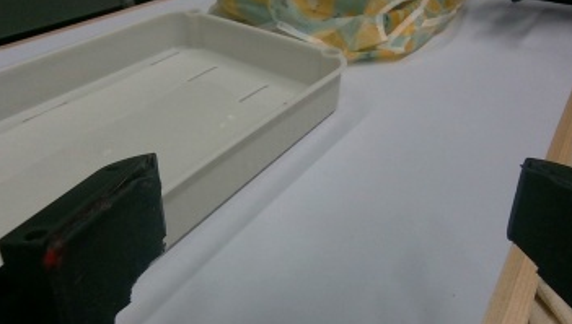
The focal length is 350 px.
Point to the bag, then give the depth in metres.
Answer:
(341, 2), 0.334 metres

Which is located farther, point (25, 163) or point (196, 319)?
point (25, 163)

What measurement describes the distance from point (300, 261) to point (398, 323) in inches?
2.09

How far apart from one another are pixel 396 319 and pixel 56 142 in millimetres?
252

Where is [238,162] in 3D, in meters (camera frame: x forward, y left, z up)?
(0.202, 0.027, 0.000)

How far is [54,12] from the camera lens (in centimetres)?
146.3

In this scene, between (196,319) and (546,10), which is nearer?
(196,319)

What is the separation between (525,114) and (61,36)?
48.0 centimetres

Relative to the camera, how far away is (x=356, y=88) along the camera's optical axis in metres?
0.30

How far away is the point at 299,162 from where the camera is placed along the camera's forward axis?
0.23 meters

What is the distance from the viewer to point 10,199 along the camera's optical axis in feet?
0.72

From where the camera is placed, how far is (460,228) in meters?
0.19

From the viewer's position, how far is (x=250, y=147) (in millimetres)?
204

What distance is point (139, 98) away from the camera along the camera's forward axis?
30.0cm

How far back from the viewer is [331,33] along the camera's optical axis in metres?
0.33

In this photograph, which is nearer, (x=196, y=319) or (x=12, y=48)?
(x=196, y=319)

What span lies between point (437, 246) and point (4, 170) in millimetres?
274

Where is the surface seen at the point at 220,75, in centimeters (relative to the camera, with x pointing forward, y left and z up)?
(32.4, 5.9, 7.9)
